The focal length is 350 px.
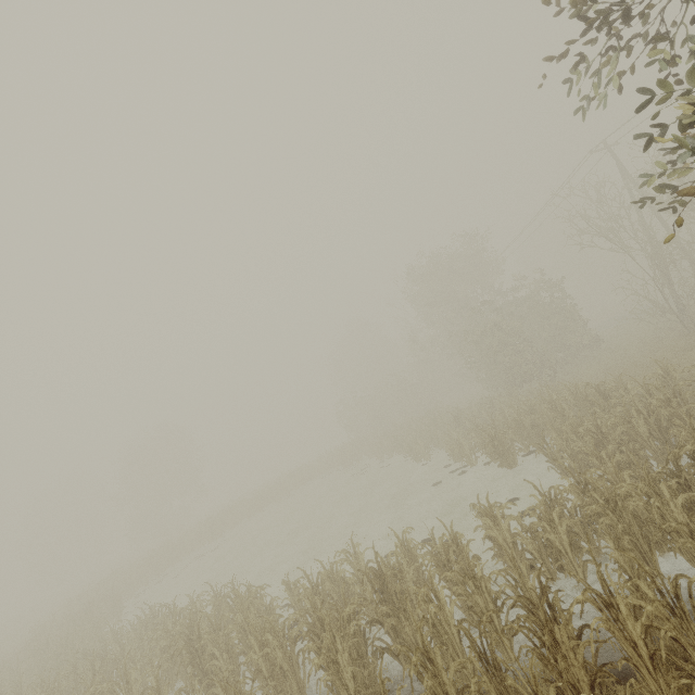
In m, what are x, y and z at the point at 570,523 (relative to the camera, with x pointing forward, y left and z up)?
(7.10, -4.56, -3.61)

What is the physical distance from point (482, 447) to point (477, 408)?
26.0 ft

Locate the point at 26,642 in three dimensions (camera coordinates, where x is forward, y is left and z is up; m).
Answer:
(17.52, 16.17, -14.86)

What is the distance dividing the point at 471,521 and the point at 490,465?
4.42m

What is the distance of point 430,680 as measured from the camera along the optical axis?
4164mm

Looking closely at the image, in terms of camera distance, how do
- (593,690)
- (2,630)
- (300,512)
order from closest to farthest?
1. (593,690)
2. (300,512)
3. (2,630)

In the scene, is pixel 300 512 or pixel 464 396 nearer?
pixel 300 512

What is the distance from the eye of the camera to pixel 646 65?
3701 mm

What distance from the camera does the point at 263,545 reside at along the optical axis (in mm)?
21828

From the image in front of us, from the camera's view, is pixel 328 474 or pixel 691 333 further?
pixel 328 474

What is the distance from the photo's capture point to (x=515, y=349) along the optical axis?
2009 centimetres

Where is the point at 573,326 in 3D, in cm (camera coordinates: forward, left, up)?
(2292, -1494, 140)

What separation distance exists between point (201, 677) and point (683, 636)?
952cm

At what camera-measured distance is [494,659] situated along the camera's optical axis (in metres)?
4.36

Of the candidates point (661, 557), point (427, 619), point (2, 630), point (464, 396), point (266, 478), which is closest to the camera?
point (427, 619)

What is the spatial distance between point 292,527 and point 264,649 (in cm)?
1698

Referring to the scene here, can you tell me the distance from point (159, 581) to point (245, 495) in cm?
2581

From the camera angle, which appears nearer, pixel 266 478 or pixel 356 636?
pixel 356 636

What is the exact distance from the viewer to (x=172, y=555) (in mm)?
28062
